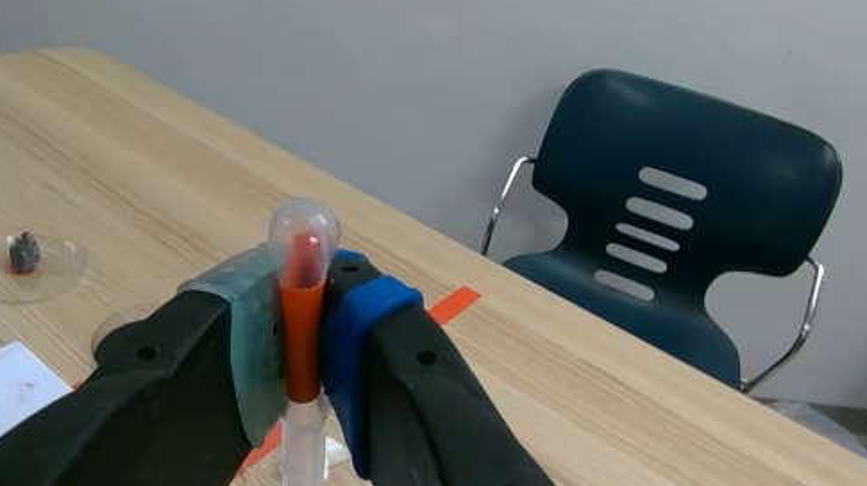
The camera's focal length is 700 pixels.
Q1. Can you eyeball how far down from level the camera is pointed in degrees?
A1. 29

